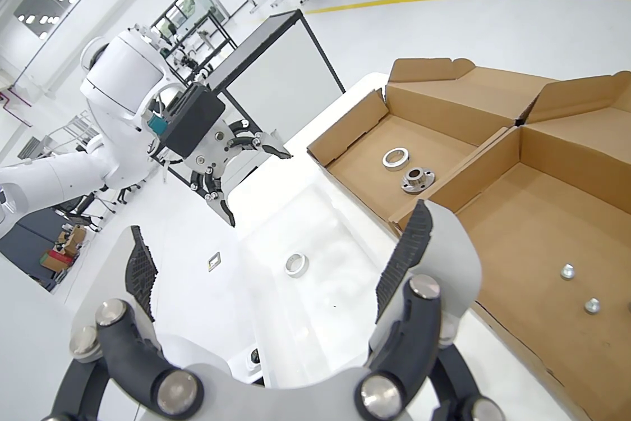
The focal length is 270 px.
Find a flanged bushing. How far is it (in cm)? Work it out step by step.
Location: (416, 179)
Edges: (403, 190), (430, 170)
Apparent size = √((430 − 403)² + (190 − 170)²) = 34 px
True size ≈ 5.9 cm
Depth = focal length × true size / apparent size = 270 × 5.9 / 34 = 46.9 cm
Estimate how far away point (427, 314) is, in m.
0.069
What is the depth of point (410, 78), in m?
0.598
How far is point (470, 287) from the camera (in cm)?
7.4
